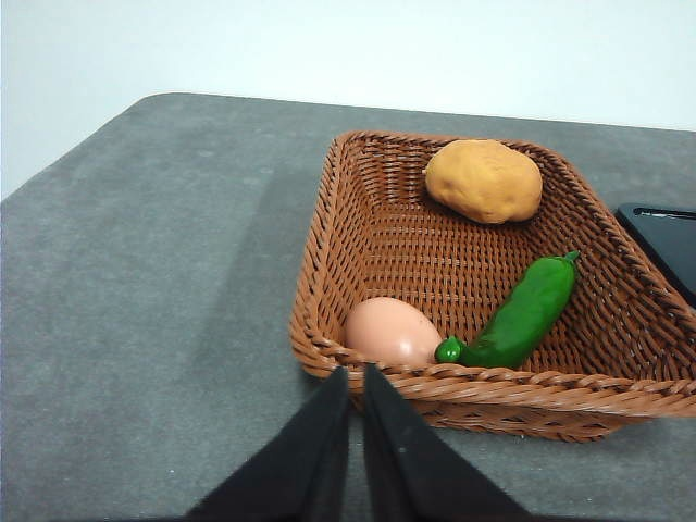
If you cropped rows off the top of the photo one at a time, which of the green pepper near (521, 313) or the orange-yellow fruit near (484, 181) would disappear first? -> the orange-yellow fruit
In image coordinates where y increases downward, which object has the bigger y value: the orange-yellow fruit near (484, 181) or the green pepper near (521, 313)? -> the green pepper
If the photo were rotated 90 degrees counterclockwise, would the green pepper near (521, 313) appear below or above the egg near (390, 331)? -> above
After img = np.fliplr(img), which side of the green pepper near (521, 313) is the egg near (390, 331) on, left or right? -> right
